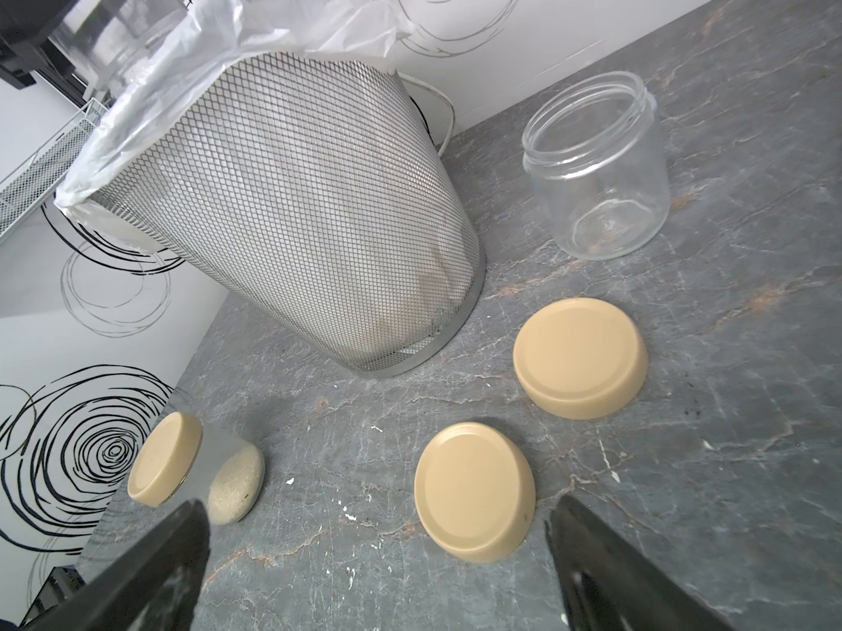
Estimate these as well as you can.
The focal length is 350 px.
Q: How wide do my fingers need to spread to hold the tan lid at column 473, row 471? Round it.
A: 8 cm
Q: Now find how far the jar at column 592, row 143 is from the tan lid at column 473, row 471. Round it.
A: 22 cm
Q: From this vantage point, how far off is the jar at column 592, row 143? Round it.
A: 22 cm
